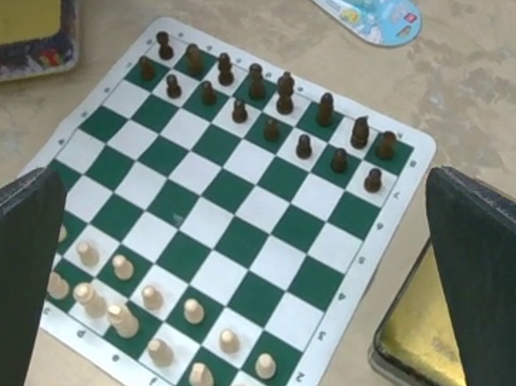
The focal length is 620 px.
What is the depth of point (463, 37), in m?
0.672
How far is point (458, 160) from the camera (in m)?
0.589
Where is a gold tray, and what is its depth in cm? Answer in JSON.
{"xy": [412, 352], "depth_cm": 46.2}
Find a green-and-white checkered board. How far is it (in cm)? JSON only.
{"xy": [253, 231], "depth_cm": 55.5}
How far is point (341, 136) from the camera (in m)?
0.607
